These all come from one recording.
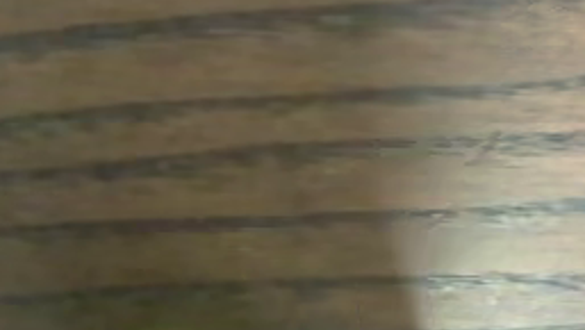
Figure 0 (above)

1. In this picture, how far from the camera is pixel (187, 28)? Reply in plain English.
The estimated depth of pixel (187, 28) from the camera is 10 cm.
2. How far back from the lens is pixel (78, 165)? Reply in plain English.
Along the camera's viewing axis, pixel (78, 165) is 10 cm out.
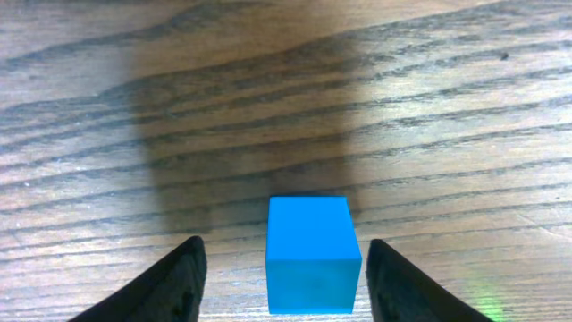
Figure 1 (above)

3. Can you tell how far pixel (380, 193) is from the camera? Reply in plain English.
Relative to the camera, pixel (380, 193) sits at a depth of 10 cm.
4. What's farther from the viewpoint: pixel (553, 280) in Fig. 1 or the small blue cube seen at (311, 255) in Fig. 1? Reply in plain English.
From the camera's viewpoint, the farther of pixel (553, 280) in Fig. 1 and the small blue cube seen at (311, 255) in Fig. 1 is pixel (553, 280) in Fig. 1.
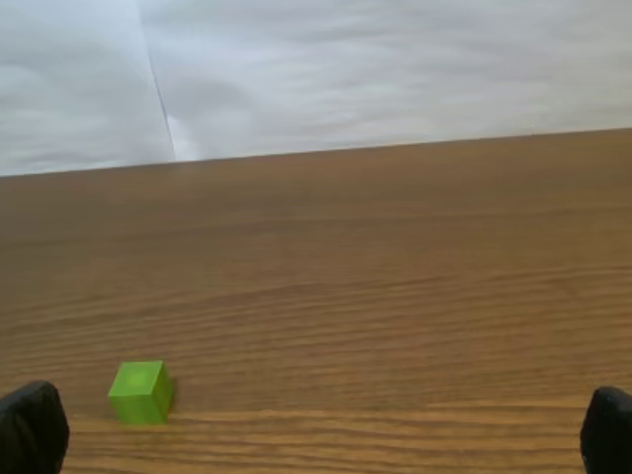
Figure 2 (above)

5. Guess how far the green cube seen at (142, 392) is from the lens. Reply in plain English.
The range from the camera to the green cube seen at (142, 392) is 30 cm.
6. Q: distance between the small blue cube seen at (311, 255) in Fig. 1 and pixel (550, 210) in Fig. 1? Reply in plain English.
Straight-line distance, the small blue cube seen at (311, 255) in Fig. 1 to pixel (550, 210) in Fig. 1: 9 cm.
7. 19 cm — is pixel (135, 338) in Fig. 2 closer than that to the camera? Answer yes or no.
No
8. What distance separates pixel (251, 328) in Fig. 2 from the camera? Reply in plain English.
The distance between the camera and pixel (251, 328) in Fig. 2 comes out to 38 cm.
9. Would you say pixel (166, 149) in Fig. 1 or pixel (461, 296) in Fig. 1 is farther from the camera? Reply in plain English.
Between pixel (166, 149) in Fig. 1 and pixel (461, 296) in Fig. 1, the greater distance from the camera belongs to pixel (461, 296) in Fig. 1.
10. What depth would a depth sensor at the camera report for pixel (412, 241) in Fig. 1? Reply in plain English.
Pixel (412, 241) in Fig. 1 appears at a camera distance of 11 cm.
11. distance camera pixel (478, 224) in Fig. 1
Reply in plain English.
Looking through the camera, pixel (478, 224) in Fig. 1 is about 10 cm away.
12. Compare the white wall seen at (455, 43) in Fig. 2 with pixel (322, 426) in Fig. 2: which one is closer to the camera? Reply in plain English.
Between pixel (322, 426) in Fig. 2 and the white wall seen at (455, 43) in Fig. 2, the nearer to the camera turns out to be pixel (322, 426) in Fig. 2.
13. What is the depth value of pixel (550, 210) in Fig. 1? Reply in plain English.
Pixel (550, 210) in Fig. 1 lies at roughly 10 cm from the camera.
